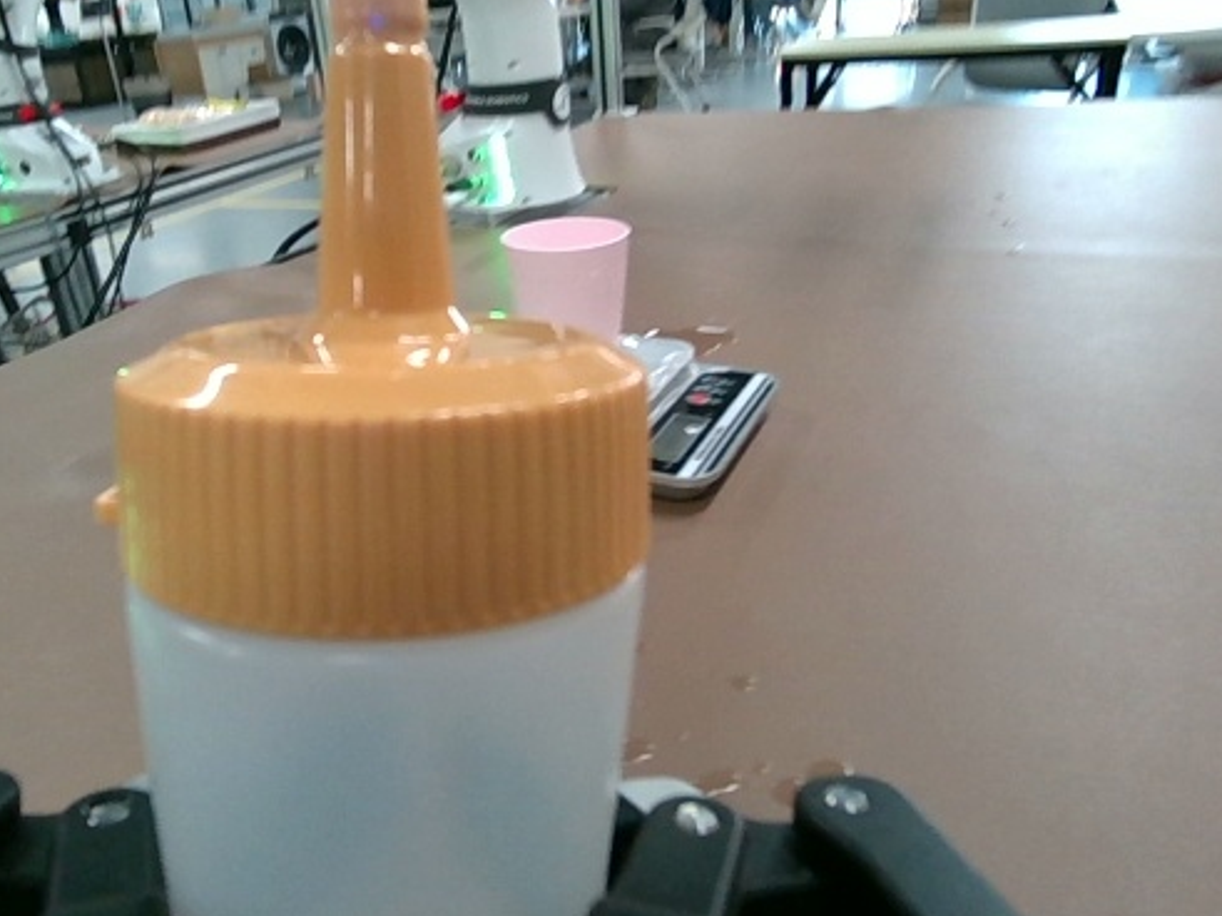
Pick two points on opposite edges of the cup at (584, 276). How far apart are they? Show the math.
Actual size ≈ 6.7 cm
Edge pixels: (510, 269), (624, 280)
Apparent size = √((624 − 510)² + (280 − 269)²) = 115 px
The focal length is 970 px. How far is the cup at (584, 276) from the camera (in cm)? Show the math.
Depth = focal length × actual size ÷ apparent size = 970 × 6.7 ÷ 115 = 56.5 cm
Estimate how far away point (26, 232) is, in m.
1.48
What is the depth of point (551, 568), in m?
0.09
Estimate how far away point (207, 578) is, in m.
0.08
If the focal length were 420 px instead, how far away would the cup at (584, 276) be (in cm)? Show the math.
Depth = focal length × actual size ÷ apparent size = 420 × 6.7 ÷ 115 = 24.5 cm
